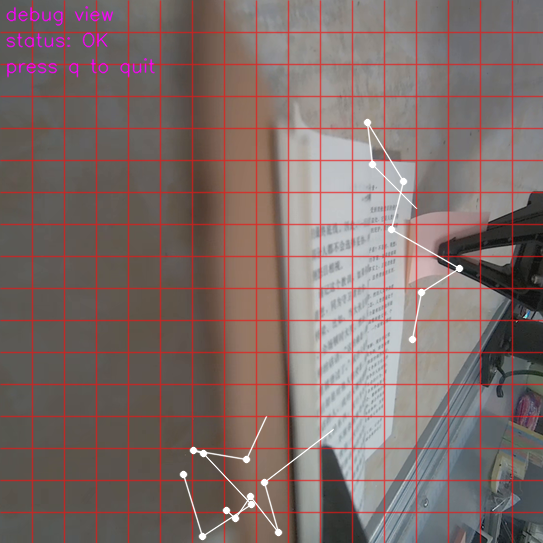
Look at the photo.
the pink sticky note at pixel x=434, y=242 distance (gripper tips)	19 cm
